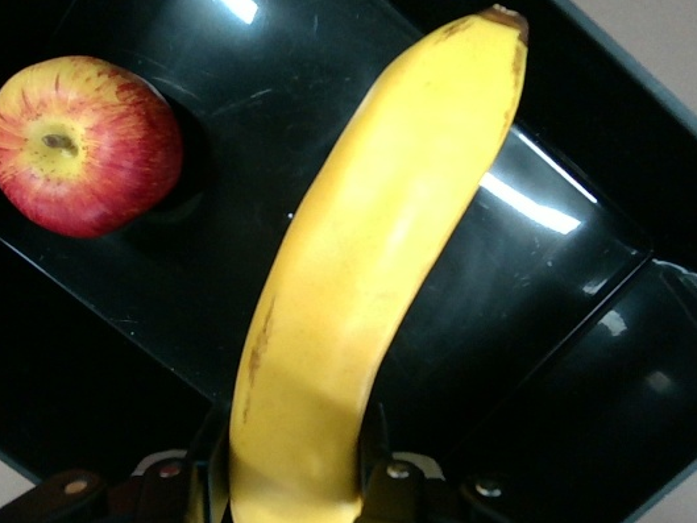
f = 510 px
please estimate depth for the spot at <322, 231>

12.1 cm.

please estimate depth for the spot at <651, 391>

20.4 cm.

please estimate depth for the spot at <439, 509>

11.1 cm.

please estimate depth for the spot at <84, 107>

18.5 cm.

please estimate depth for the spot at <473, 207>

25.6 cm.

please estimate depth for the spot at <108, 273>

27.0 cm.

